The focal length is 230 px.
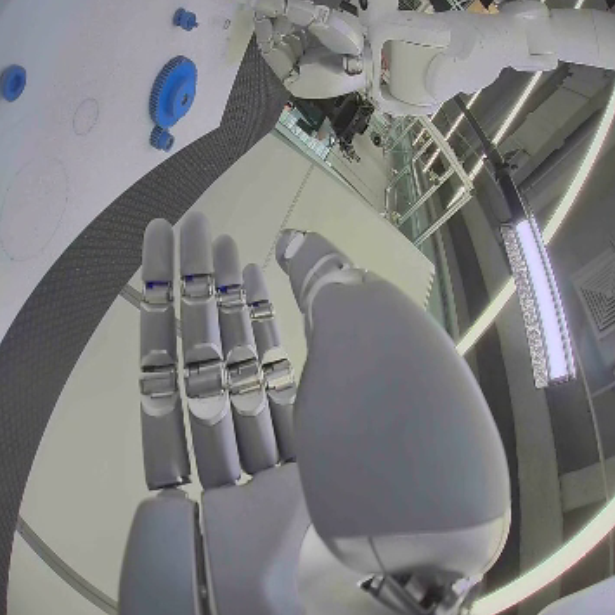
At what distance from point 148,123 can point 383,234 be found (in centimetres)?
133.9

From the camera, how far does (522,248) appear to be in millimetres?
466

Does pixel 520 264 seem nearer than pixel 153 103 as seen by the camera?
No

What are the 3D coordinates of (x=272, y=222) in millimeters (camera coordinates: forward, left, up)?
(1147, 177, 343)

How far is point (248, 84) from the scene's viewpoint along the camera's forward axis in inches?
12.56

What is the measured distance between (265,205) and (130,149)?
39.76 inches

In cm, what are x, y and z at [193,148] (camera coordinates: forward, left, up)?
(29.1, 16.8, 18.6)

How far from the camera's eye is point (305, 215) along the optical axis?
1.204 meters

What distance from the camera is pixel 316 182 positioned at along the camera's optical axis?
4.002ft

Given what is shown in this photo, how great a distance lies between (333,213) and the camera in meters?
1.251

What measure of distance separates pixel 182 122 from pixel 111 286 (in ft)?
0.622

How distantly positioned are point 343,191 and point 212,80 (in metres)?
1.133

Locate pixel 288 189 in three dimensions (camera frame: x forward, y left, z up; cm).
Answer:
(117.3, 10.4, 49.6)

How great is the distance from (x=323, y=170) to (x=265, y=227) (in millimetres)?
425

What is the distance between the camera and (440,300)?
2.557m

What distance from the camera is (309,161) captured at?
1.205 m

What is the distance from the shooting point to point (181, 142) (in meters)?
0.252

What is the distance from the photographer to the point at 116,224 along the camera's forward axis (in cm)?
20.7

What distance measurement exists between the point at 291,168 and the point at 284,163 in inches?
1.71
